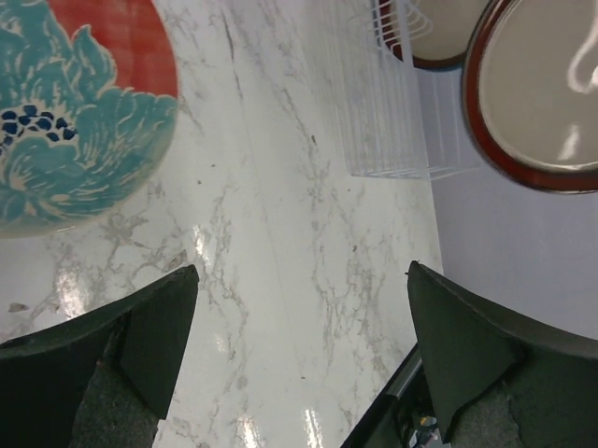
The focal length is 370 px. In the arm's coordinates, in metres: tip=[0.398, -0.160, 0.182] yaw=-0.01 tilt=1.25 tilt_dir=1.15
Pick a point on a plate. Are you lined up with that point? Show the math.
Plate: at (88, 70)
Where the gripper would land if lowered vertically: (116, 279)
Gap right in the picture ~ -0.038 m
Gap up in the picture ~ 0.136 m
Picture right, in the arm's axes = (cos(yaw), sin(yaw)) = (cos(-0.01), sin(-0.01)) = (1.000, -0.010)
Picture up, in the arm's axes = (-sin(yaw), cos(yaw)) = (0.010, 1.000)
Move = gap right * picture right + gap up * picture up = -0.038 * (1.000, -0.010) + 0.136 * (0.010, 1.000) = (-0.037, 0.136) m
Goal = tip + move = (0.398, -0.160) + (-0.037, 0.136) = (0.361, -0.024) m
Distance to move = sqrt((-0.037)**2 + 0.136**2) = 0.141 m
Lined up (within 0.02 m)? 0.141 >= 0.02, so no
